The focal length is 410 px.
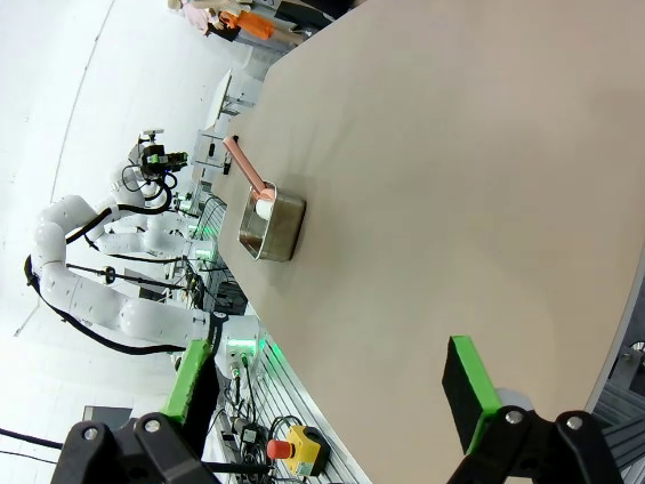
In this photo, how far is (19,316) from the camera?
4.203 meters

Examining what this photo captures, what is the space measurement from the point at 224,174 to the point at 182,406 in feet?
8.888

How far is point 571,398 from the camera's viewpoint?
20.6cm

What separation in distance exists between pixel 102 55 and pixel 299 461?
189.84 inches

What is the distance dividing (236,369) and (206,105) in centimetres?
418.7

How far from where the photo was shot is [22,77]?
3.572m

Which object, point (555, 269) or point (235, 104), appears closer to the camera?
point (555, 269)

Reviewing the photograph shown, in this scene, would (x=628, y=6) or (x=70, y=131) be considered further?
(x=70, y=131)

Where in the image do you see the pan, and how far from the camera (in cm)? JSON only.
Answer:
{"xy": [272, 226], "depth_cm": 62.8}

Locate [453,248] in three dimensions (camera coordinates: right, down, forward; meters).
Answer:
(0.110, 0.005, 0.336)

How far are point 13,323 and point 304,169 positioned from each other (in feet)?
17.522

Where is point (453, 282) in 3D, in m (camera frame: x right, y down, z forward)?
(0.107, 0.033, 0.326)

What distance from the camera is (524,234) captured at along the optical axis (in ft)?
0.884

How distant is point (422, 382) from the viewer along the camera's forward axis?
1.084 feet

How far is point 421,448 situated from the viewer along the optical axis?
0.309m

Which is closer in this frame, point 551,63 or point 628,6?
point 628,6

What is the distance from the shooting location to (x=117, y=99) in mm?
4148

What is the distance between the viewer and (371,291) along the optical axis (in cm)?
43.5
